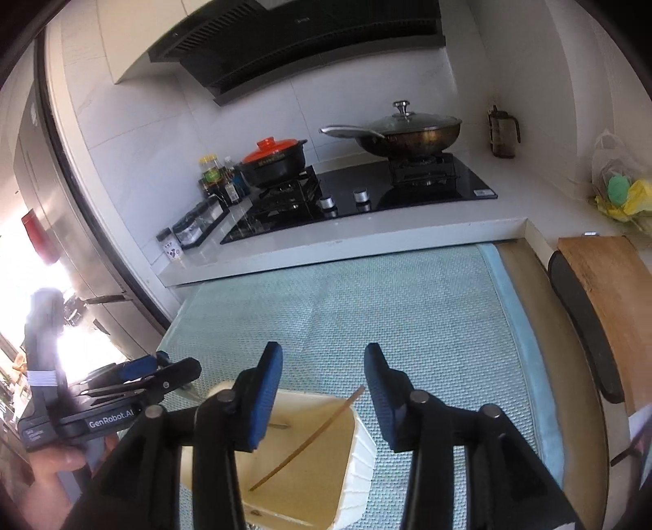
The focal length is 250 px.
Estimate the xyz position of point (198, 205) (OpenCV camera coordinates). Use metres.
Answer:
(-0.474, -0.293, 0.847)

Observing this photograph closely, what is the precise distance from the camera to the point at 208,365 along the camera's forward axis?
42.9cm

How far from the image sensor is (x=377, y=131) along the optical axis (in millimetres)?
512

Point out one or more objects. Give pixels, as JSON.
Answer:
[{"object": "wooden chopstick", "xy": [309, 440]}]

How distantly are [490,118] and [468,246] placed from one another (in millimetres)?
618

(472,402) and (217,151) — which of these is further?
(217,151)

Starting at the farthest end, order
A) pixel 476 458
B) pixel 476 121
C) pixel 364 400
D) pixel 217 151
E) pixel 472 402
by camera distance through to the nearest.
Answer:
pixel 217 151 → pixel 476 121 → pixel 364 400 → pixel 472 402 → pixel 476 458

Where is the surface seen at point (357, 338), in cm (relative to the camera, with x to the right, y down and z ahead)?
(5.6, 8.8, 38.4)

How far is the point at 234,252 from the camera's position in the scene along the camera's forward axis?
0.63 meters

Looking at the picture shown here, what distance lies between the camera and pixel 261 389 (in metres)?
0.08

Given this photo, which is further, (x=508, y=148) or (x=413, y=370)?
(x=508, y=148)

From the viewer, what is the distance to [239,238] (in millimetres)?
677

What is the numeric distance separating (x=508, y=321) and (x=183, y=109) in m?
1.32

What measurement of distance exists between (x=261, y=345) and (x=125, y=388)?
318 millimetres

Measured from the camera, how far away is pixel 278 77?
0.67m

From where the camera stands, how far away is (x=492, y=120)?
1.934ft

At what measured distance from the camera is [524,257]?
0.38 meters

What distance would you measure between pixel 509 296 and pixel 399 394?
383 mm
